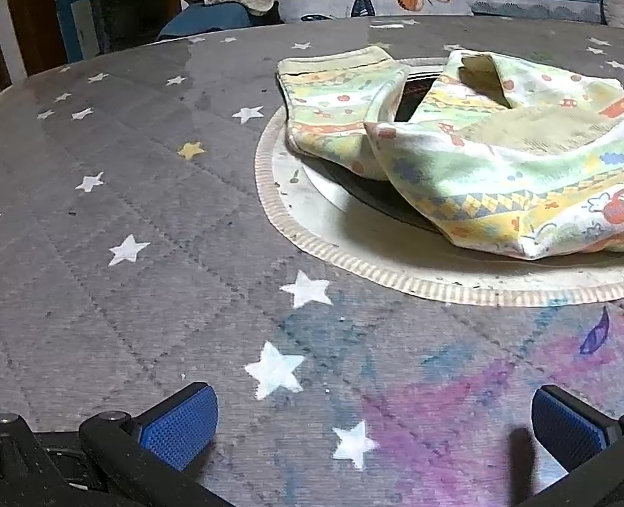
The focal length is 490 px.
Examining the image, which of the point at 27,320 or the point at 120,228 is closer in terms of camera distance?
the point at 27,320

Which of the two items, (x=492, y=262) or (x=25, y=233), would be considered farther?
(x=25, y=233)

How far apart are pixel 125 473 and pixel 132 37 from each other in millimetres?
3915

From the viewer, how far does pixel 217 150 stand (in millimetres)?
333

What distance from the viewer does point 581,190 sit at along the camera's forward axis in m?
0.215

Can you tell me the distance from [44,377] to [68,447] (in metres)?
0.126

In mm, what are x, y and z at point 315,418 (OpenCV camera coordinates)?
(1, 59, 169)

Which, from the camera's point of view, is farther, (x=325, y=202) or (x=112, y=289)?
(x=325, y=202)

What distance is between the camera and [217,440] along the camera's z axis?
16.7 cm

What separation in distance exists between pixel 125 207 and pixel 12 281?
86mm

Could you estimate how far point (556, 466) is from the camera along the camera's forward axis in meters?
0.140

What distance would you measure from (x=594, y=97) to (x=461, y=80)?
0.114 m

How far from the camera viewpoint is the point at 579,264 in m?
0.213

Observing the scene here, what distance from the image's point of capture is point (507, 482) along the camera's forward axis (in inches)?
5.49

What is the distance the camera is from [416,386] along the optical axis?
0.174 meters

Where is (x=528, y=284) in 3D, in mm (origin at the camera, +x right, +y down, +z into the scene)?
(98, 14, 207)

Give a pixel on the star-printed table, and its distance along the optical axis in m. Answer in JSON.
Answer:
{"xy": [64, 227], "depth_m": 0.287}

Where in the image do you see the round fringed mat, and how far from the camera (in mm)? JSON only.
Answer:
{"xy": [436, 279], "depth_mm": 217}

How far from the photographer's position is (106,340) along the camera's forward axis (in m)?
0.210
